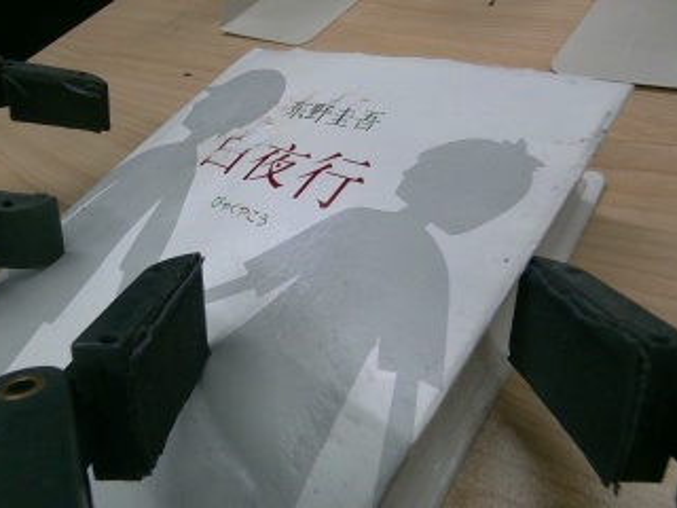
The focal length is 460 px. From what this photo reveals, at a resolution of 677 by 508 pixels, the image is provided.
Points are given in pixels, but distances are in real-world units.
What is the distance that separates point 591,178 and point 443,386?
112 millimetres

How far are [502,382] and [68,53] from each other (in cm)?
44.7

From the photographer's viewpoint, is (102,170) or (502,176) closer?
(502,176)

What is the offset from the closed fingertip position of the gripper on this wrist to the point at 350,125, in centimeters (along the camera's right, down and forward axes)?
(-0.1, -4.4, 1.6)

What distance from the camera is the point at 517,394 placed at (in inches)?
4.67

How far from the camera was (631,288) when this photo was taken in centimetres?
12.9

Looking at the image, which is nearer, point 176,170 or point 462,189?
point 462,189

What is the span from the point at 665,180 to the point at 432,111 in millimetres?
84

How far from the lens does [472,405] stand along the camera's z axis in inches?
4.31

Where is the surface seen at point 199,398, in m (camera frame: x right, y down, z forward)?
(-0.026, 0.027, 0.084)

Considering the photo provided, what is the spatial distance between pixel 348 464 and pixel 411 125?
3.21 inches

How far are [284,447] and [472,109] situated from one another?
0.086m

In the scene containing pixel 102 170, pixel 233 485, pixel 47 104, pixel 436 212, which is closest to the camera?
pixel 233 485

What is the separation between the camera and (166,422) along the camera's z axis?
0.071m

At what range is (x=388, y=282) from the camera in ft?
0.283

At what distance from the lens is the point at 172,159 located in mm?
155

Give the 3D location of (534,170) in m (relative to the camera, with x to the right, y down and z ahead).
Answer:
(0.039, -0.017, 0.094)

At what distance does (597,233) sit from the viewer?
142 millimetres

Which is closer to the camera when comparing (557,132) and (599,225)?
(557,132)

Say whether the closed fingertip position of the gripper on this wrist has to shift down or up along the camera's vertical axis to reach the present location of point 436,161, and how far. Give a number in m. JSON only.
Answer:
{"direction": "up", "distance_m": 0.029}

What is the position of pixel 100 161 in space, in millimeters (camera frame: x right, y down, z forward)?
(-136, -52, 255)

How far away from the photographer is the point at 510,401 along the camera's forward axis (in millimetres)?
118

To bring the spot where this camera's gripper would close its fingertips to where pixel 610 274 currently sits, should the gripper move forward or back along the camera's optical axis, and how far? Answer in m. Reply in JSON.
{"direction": "forward", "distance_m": 0.021}

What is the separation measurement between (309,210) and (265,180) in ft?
0.074

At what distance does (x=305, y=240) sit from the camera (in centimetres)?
10.0

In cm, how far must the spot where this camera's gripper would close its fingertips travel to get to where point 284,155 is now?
4.4

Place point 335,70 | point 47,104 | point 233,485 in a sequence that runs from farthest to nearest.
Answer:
point 47,104, point 335,70, point 233,485
